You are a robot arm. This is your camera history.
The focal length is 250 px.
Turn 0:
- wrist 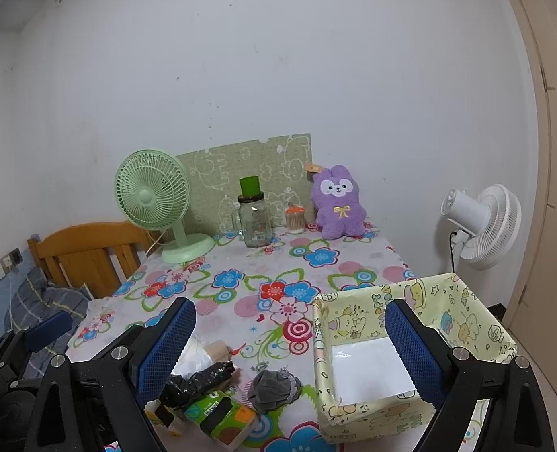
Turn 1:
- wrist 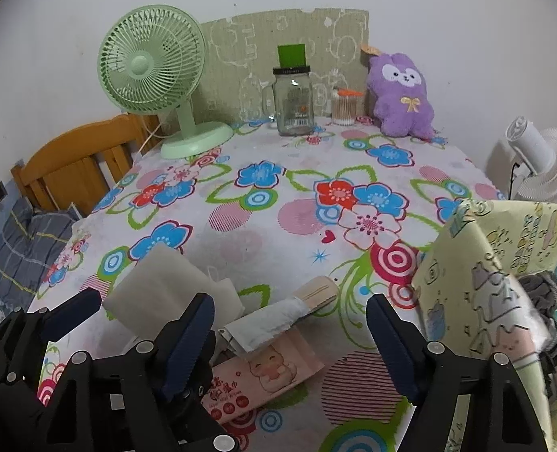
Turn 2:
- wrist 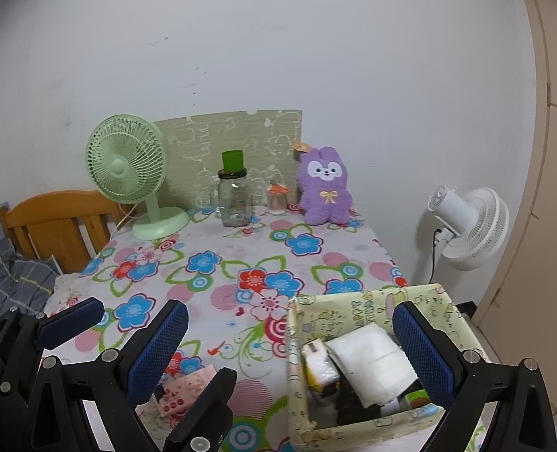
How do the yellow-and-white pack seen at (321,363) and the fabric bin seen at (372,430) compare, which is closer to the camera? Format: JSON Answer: {"answer": "fabric bin"}
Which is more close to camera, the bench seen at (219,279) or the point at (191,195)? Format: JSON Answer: {"answer": "bench seen at (219,279)"}
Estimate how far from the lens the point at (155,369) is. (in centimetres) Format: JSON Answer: {"answer_cm": 7.4}
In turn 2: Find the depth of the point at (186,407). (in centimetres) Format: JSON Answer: {"answer_cm": 22.0}
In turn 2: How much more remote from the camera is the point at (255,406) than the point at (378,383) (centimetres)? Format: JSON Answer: {"answer_cm": 4.5}
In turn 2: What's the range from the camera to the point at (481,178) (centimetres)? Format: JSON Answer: {"answer_cm": 72.7}
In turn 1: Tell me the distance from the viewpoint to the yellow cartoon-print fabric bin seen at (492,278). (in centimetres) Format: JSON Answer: {"answer_cm": 7.9}
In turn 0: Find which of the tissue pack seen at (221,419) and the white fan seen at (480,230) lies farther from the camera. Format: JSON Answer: {"answer": "white fan"}
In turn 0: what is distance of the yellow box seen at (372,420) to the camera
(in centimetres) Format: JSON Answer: {"answer_cm": 13.9}
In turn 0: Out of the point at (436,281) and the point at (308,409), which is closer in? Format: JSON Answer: {"answer": "point at (308,409)"}
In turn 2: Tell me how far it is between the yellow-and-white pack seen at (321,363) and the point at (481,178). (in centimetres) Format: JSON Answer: {"answer_cm": 97.8}
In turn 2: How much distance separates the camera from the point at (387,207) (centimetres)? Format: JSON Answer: {"answer_cm": 78.1}
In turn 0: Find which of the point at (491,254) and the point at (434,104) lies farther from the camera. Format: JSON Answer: {"answer": "point at (434,104)"}
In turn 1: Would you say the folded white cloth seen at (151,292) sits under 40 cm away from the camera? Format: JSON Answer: {"answer": true}
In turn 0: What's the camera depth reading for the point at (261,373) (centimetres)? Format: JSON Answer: {"answer_cm": 23.2}
